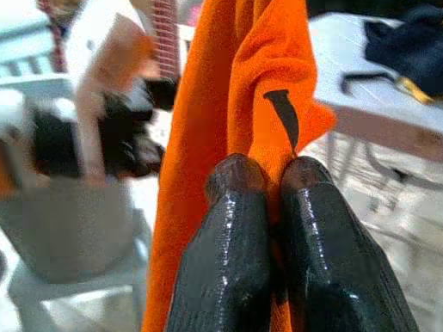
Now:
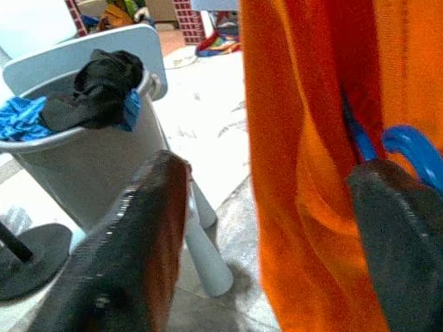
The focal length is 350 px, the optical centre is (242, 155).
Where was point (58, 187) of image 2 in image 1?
[18, 225]
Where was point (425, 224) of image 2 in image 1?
on the gripper
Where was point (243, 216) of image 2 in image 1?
hidden
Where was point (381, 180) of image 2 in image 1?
on the gripper
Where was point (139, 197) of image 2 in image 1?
on the gripper
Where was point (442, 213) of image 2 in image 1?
on the gripper
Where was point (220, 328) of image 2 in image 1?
out of view
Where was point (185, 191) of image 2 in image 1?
on the gripper
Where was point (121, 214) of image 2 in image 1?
on the gripper
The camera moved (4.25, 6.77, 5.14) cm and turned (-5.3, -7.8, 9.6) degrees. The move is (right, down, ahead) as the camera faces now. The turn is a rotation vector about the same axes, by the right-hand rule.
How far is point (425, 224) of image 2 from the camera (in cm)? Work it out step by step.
Same point in image 1: it moves with the camera, so can't triangulate
Estimated depth ≈ 6.4 cm
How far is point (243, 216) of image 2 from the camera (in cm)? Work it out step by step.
Same point in image 1: hidden, so can't triangulate
Estimated depth ≈ 111.4 cm
